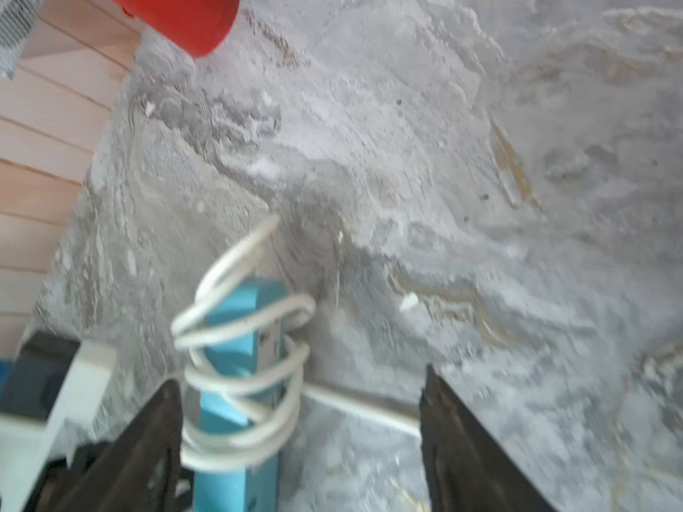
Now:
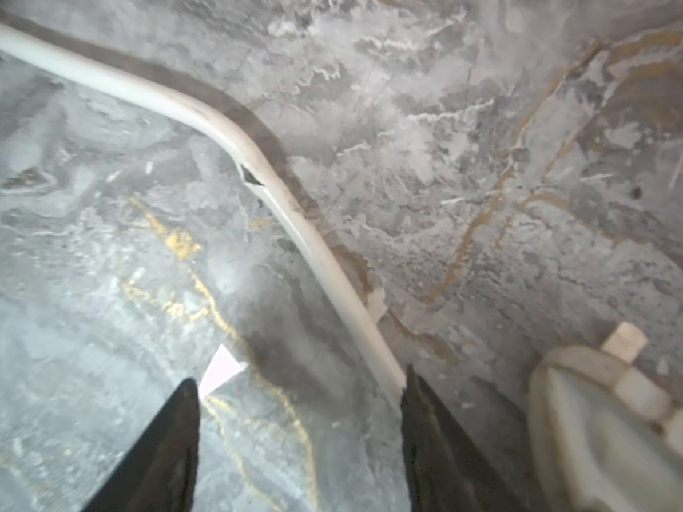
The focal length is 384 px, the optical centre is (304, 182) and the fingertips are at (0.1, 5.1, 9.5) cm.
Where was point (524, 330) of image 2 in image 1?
out of view
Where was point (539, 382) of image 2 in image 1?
out of view
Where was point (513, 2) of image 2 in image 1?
[575, 337]
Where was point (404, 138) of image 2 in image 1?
[540, 430]
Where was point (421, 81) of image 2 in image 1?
[538, 392]
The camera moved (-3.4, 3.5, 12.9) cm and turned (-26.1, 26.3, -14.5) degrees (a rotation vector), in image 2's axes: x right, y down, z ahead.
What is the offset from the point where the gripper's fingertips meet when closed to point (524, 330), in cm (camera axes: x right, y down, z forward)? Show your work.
Match in image 1: out of view, so can't triangulate
Estimated depth ≈ 10.6 cm
Right of the camera ≈ 6.1 cm
Down from the camera ≈ 3.8 cm
Offset = (right, down, depth) - fingertips = (6.1, 3.8, 10.6) - (0.1, 5.1, 9.5) = (6.0, -1.3, 1.1) cm
Between the fingers? no
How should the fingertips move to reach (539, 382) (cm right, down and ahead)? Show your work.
Match in image 1: out of view, so can't triangulate
Estimated depth ≈ 9.6 cm
Right of the camera ≈ 5.9 cm
Down from the camera ≈ 4.7 cm
Offset = (right, down, depth) - fingertips = (5.9, 4.7, 9.6) - (0.1, 5.1, 9.5) = (5.8, -0.4, 0.1) cm
Between the fingers? no
